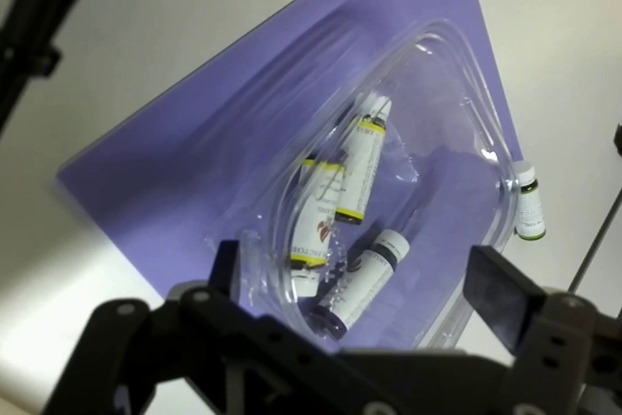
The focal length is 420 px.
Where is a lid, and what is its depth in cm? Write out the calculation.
Pixel: (390, 240)
Endpoints: (380, 233), (406, 253)
Span in the image = sqrt((406 - 380)**2 + (253 - 233)**2) = 33 px
Real span ~ 2.2 cm
Depth = focal length * real span / span in the image = 420 * 2.2 / 33 = 28.0 cm
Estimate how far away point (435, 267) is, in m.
0.343
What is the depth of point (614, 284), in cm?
60.4
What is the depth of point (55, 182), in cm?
18.3
